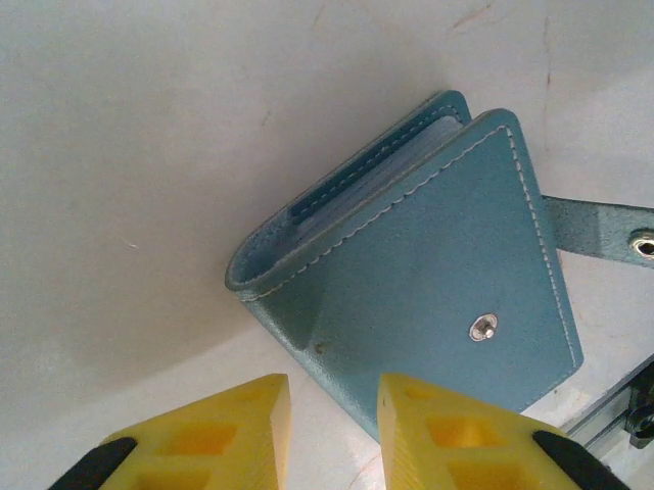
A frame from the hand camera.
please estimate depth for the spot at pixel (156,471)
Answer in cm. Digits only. 5.9
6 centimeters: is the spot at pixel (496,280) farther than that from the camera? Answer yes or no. yes
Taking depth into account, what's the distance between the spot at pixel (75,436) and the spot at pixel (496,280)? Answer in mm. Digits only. 110
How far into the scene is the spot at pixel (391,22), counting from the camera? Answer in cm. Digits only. 9.7
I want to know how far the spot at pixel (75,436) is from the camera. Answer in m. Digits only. 0.095
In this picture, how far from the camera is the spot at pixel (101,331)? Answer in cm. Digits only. 9.0
